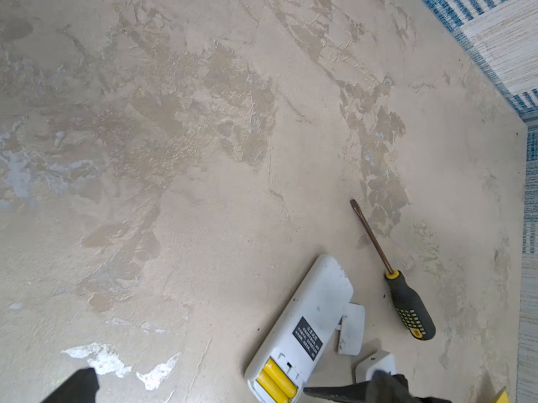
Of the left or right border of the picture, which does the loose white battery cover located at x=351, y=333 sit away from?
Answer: left
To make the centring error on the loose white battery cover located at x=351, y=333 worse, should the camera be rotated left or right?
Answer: left
